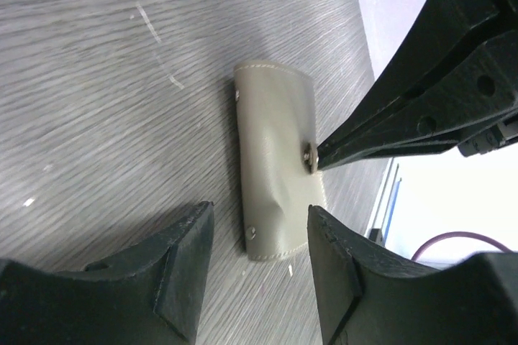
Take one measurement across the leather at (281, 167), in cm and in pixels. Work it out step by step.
Physical size: about 10.5 cm
Edges: (275, 63), (287, 256)
Size in the image = sqrt((287 - 275)^2 + (256 - 63)^2) = 193 px
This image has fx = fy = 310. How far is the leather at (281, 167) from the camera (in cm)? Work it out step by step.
Depth = focal length * physical size / size in the image = 310 * 10.5 / 193 = 16.9 cm
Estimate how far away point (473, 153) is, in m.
0.16
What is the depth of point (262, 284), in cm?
18.8
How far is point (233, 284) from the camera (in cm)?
16.6
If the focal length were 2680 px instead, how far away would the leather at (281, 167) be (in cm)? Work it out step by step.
Depth = focal length * physical size / size in the image = 2680 * 10.5 / 193 = 145.8 cm
